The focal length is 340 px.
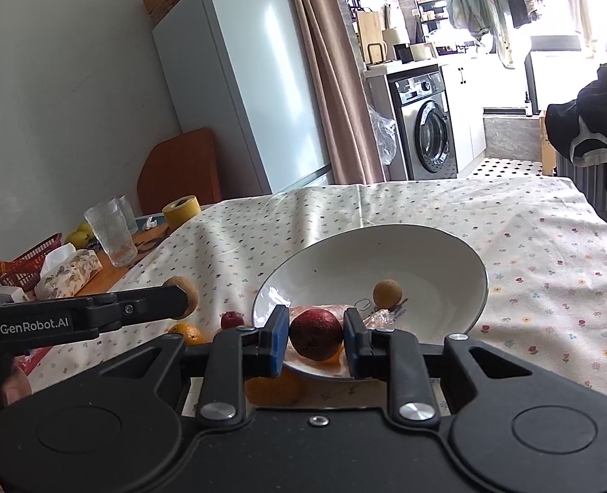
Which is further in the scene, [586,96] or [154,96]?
[154,96]

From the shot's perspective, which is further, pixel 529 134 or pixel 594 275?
pixel 529 134

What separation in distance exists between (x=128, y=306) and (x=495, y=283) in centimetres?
29.8

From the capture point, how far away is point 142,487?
37 millimetres

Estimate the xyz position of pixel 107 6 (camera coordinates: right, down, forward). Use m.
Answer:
(-0.893, -1.050, 1.034)

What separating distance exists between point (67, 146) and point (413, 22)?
267.5 centimetres

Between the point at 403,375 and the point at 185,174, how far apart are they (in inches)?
51.74

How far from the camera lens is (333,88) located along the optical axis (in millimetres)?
1230

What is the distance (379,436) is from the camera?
0.051 meters

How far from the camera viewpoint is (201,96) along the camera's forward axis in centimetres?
118.6

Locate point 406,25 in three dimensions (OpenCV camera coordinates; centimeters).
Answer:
(85.4, -185.9, 232.1)

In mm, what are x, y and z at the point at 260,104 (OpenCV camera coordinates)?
(-153, -490, 1099)

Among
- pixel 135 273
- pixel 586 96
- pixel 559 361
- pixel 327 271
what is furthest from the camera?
pixel 586 96

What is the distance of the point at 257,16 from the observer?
1008 millimetres

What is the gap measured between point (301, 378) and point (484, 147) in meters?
2.766

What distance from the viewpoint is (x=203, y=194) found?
1210mm

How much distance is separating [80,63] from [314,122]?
1059 millimetres

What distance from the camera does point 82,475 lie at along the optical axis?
0.035 meters

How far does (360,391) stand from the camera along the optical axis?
0.233 meters

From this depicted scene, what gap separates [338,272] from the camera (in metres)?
0.361

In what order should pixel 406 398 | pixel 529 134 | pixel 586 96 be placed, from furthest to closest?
pixel 529 134
pixel 586 96
pixel 406 398

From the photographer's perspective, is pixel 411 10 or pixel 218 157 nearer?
pixel 218 157

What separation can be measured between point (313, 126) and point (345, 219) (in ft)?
2.934
